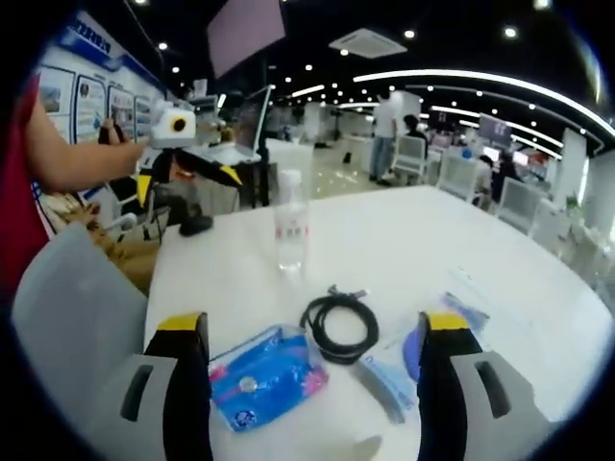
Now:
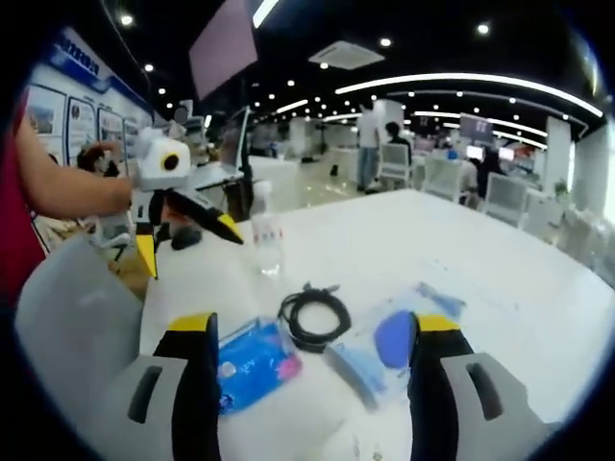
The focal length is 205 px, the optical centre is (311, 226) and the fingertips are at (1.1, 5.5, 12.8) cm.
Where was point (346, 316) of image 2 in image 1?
[374, 326]
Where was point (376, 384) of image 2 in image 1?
[404, 400]
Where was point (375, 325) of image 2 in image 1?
[403, 337]
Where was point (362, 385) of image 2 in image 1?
[392, 402]
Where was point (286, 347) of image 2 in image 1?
[313, 359]
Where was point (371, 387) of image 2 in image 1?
[400, 403]
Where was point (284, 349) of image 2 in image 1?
[311, 361]
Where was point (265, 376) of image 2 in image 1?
[289, 390]
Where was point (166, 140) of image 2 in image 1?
[176, 109]
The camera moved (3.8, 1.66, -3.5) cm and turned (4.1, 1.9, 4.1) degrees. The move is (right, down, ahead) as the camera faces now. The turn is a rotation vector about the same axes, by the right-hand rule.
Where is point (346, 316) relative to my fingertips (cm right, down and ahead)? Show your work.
Match in image 1: (374, 326)
Lens distortion: too large to triangulate
Depth by eye ≈ 27.3 cm
Right of the camera ≈ 5.0 cm
Down from the camera ≈ 13.0 cm
Offset = (right, down, depth) - fingertips = (5.0, 13.0, 27.3) - (1.1, 5.5, 12.8) = (3.9, 7.5, 14.5) cm
Is that point where the fingertips would close? no
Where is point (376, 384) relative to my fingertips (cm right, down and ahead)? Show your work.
Match in image 1: (404, 400)
Lens distortion: too large to triangulate
Depth by eye ≈ 16.7 cm
Right of the camera ≈ 7.1 cm
Down from the camera ≈ 17.4 cm
Offset = (right, down, depth) - fingertips = (7.1, 17.4, 16.7) - (1.1, 5.5, 12.8) = (6.0, 11.9, 3.9) cm
Is that point where the fingertips would close? no
